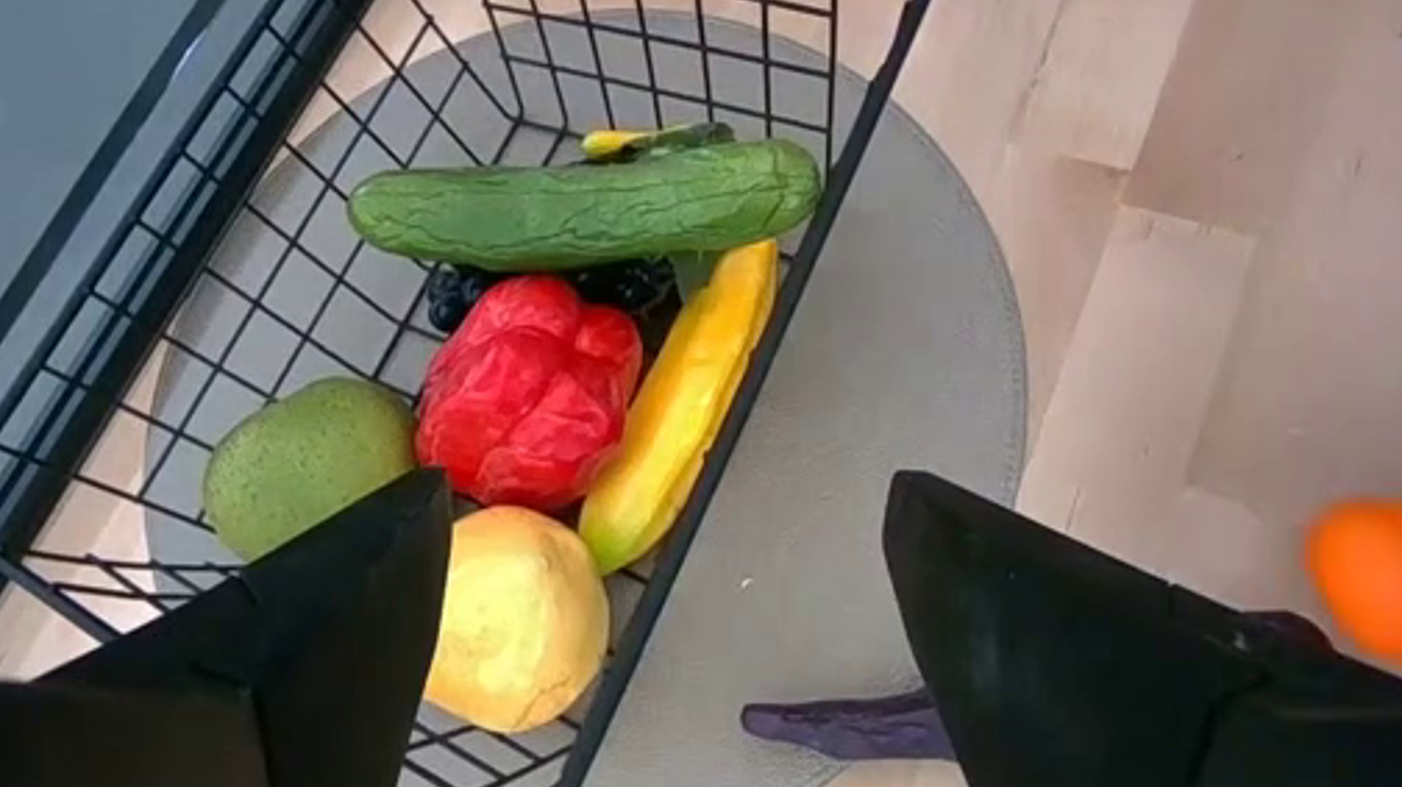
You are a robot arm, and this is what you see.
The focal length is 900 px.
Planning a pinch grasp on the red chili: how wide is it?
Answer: ~0.067 metres
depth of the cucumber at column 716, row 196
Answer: ~0.264 metres
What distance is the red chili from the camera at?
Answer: ~0.284 metres
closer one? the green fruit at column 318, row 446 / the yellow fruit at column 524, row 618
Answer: the yellow fruit
